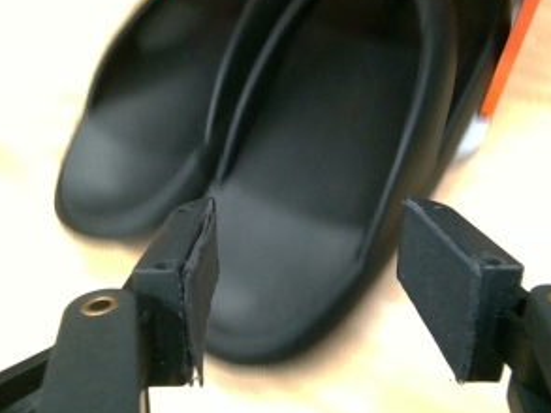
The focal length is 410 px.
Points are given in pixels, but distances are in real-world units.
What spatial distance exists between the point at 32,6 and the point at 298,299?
1.237 feet

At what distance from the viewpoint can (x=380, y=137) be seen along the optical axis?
211 millimetres

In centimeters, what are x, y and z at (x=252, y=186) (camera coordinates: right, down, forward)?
(-1.2, -1.0, 21.5)

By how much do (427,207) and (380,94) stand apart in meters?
0.147

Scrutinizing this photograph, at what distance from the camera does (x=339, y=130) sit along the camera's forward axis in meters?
0.219

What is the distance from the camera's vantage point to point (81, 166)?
224 millimetres

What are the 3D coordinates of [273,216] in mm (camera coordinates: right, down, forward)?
(-1, 5, 205)

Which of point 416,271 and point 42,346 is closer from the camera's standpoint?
point 416,271

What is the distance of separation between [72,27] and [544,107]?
0.362 m

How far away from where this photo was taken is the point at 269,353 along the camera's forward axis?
17.3cm

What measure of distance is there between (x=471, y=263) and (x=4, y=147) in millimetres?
315

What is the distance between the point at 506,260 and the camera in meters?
0.072

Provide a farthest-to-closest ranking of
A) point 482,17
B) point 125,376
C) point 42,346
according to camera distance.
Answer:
point 482,17, point 42,346, point 125,376

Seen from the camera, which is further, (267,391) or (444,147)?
(444,147)

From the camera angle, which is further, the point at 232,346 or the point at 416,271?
the point at 232,346

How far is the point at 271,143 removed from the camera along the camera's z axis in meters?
0.226

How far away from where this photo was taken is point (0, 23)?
0.366 meters

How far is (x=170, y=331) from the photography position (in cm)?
7.3

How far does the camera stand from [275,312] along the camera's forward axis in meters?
0.182

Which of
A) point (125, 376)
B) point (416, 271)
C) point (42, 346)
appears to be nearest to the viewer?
point (125, 376)

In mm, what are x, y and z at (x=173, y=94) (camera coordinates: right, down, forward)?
(-59, -65, 237)

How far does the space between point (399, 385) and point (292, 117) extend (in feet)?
0.477

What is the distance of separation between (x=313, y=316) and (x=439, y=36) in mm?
143
